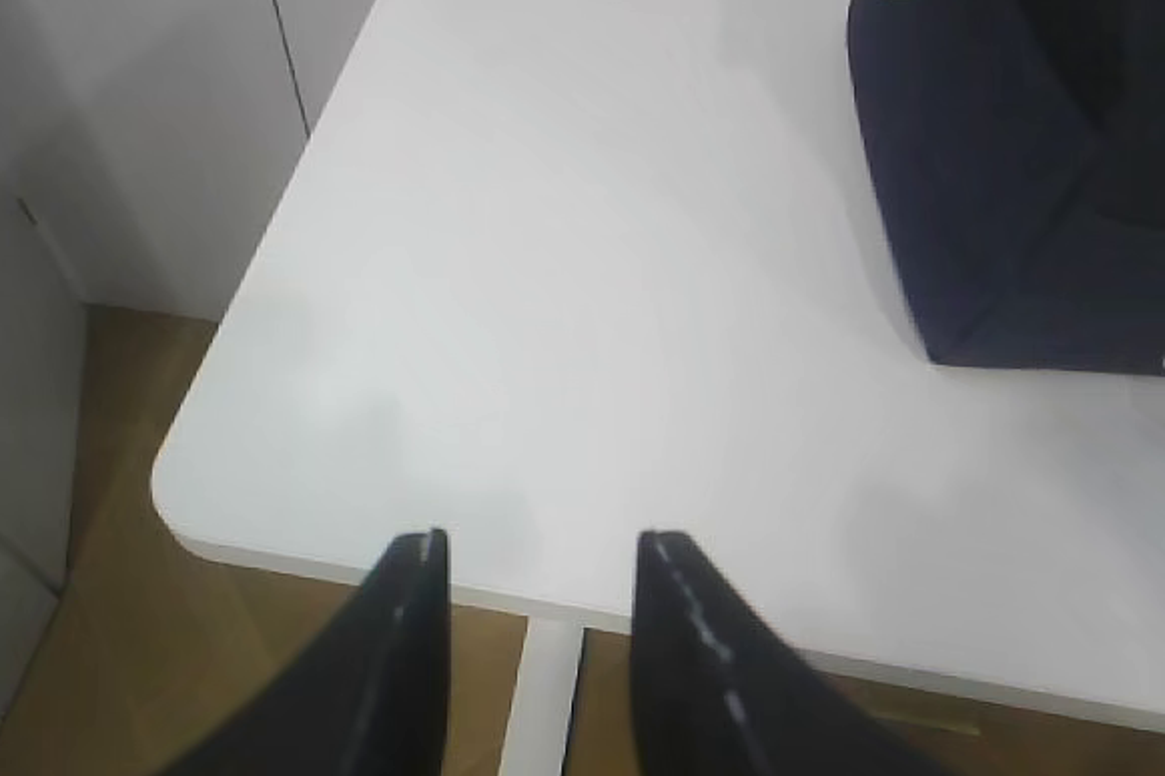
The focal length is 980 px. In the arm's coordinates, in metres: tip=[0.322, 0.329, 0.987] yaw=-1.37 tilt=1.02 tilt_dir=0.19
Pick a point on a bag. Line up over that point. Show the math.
Bag: at (1025, 157)
Going straight down, the gripper lands: below the picture
Gap right in the picture: about 0.154 m
Gap up in the picture: about 0.192 m
Picture right, in the arm's axes = (cos(yaw), sin(yaw)) = (cos(-1.37), sin(-1.37)) = (0.199, -0.980)
Picture up, in the arm's axes = (-sin(yaw), cos(yaw)) = (0.980, 0.199)
Move = gap right * picture right + gap up * picture up = 0.154 * (0.199, -0.980) + 0.192 * (0.980, 0.199) = (0.219, -0.113) m
New position = tip + move = (0.322, 0.329) + (0.219, -0.113) = (0.541, 0.216) m
Distance to move = sqrt(0.219^2 + (-0.113)^2) = 0.246 m
Lined up before the move (within 0.02 m)? 0.246 >= 0.02, so no
